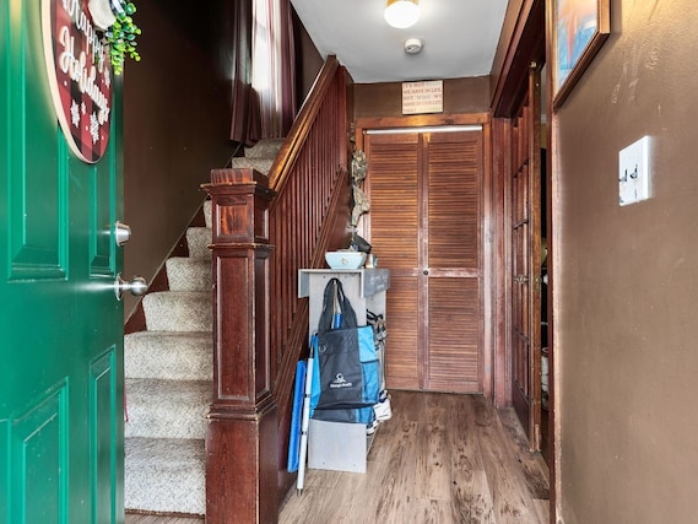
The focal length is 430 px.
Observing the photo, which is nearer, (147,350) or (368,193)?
(147,350)

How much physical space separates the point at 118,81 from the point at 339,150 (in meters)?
2.09

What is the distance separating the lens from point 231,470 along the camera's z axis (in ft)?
5.22

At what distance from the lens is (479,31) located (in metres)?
2.71

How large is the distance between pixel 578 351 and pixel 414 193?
2.39 m

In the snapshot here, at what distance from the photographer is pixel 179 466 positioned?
5.84 feet

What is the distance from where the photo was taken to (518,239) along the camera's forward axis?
2.89 m

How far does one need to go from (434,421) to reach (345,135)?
2103mm

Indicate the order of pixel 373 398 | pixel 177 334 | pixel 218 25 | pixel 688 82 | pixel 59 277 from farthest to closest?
pixel 218 25
pixel 177 334
pixel 373 398
pixel 59 277
pixel 688 82

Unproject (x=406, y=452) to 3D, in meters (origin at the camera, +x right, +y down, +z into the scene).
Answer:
(0.32, 1.04, 2.37)

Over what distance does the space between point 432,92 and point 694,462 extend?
127 inches

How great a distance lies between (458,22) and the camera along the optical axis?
8.60ft

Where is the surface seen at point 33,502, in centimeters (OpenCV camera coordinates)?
(-51, 39, 73)

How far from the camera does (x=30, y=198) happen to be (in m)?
0.73

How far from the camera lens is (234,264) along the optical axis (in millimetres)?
1618

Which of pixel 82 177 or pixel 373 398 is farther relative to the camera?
pixel 373 398

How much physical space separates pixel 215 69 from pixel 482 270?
102 inches

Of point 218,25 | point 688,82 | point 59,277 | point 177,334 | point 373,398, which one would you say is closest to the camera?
point 688,82

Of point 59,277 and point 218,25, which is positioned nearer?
point 59,277

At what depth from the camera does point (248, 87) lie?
3.36 meters

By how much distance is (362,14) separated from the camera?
257 cm

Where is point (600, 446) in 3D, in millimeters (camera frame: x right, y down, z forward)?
(636, 465, 1071)

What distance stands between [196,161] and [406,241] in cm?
168
